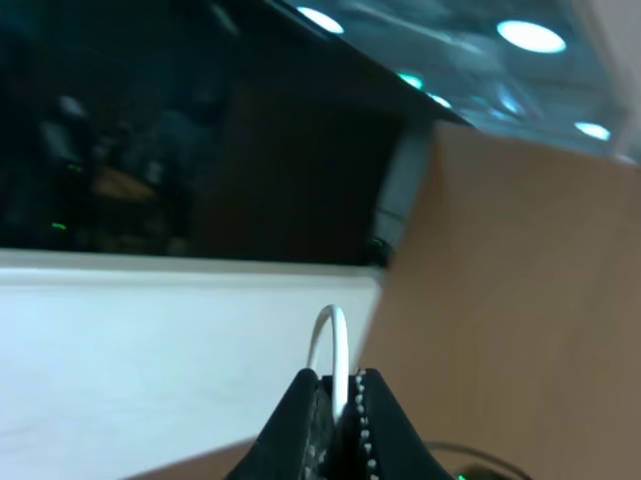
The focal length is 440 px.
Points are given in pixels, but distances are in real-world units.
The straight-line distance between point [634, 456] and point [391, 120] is 32.0 inches.
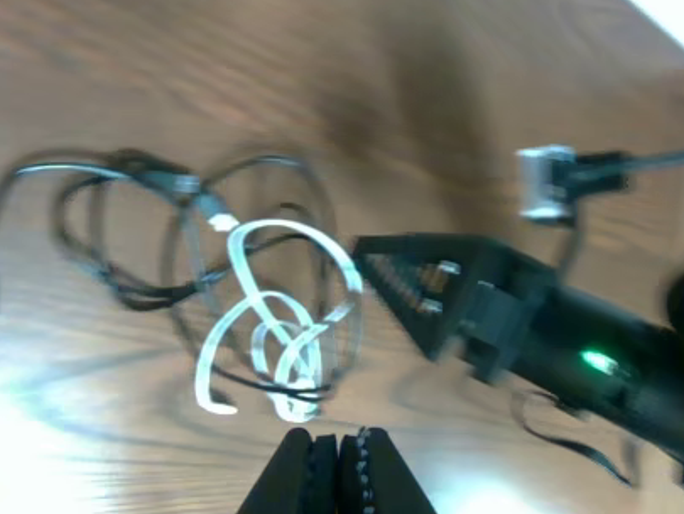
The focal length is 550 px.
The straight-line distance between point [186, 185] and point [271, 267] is 3.9 inches.
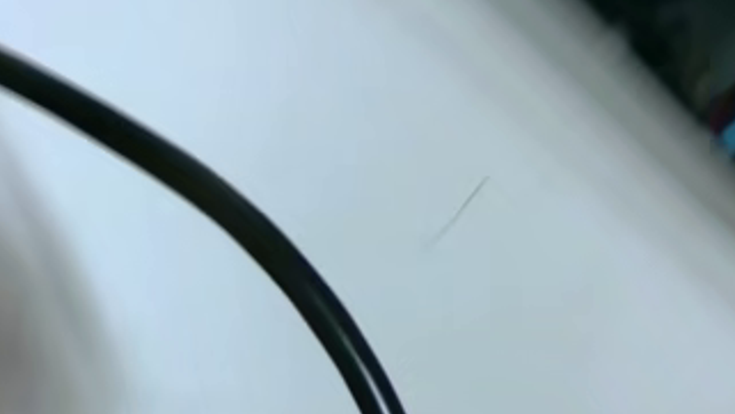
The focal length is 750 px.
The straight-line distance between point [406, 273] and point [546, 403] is 4.3 inches.
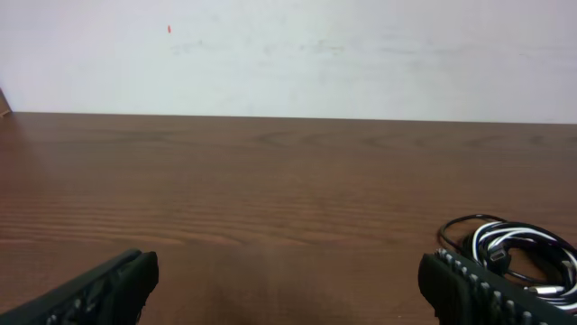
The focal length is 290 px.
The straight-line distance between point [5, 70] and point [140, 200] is 18.0 inches.
